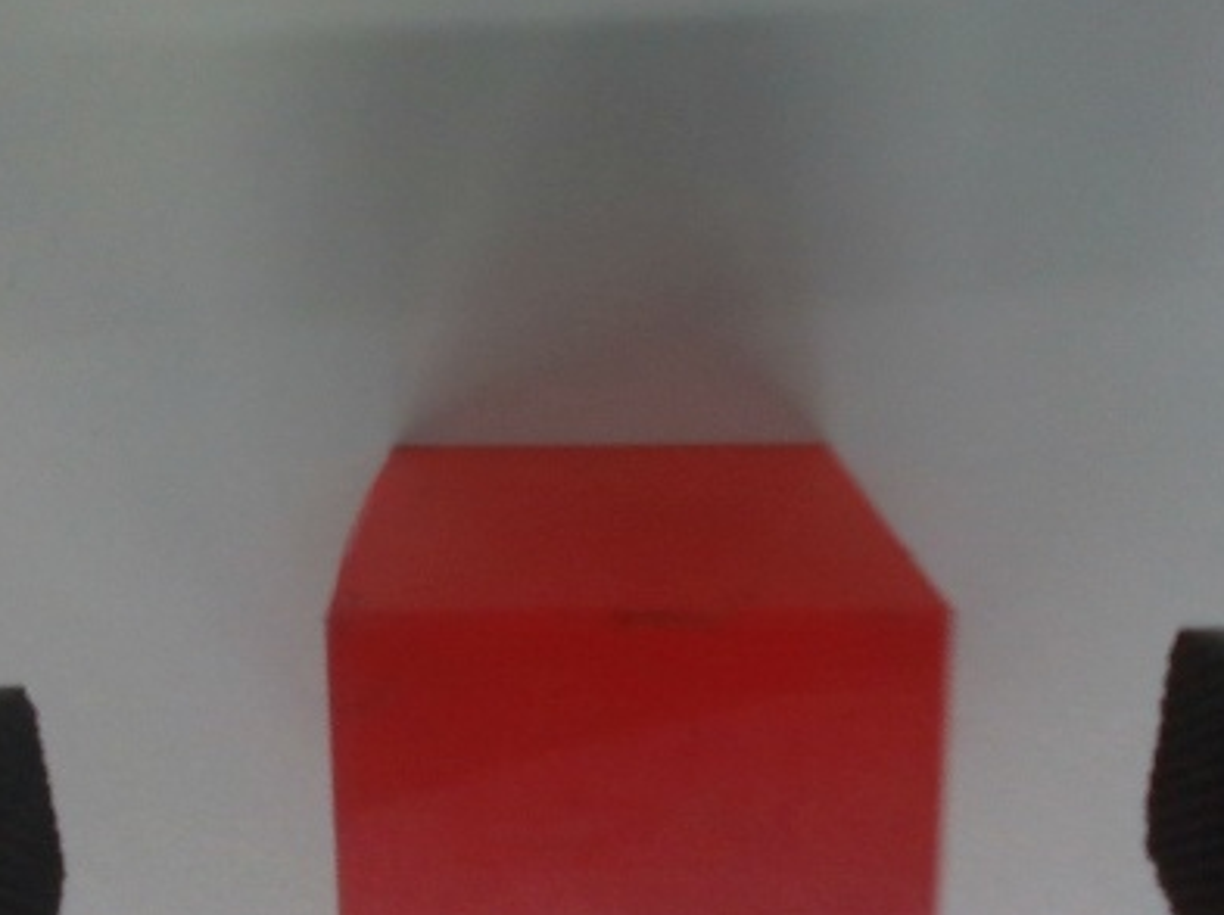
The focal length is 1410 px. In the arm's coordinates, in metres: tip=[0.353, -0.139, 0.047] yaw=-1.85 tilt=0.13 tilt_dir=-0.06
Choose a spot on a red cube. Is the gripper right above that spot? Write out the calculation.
Red cube: pixel (630, 701)
Going straight down, the gripper lands at: (598, 765)
Gap right in the picture ≈ 0.002 m
Gap up in the picture ≈ 0.010 m
Picture right, in the arm's axes = (cos(yaw), sin(yaw)) = (cos(-1.85), sin(-1.85)) = (-0.276, -0.961)
Picture up, in the arm's axes = (-sin(yaw), cos(yaw)) = (0.961, -0.276)
Move = gap right · picture right + gap up · picture up = 0.002 · (-0.276, -0.961) + 0.010 · (0.961, -0.276) = (0.009, -0.005) m
New position = tip + move = (0.353, -0.139) + (0.009, -0.005) = (0.362, -0.144) m
Length of the move = √(0.009² + (-0.005)²) = 0.010 m
Lined up (within 0.02 m)? 0.010 < 0.02, so yes
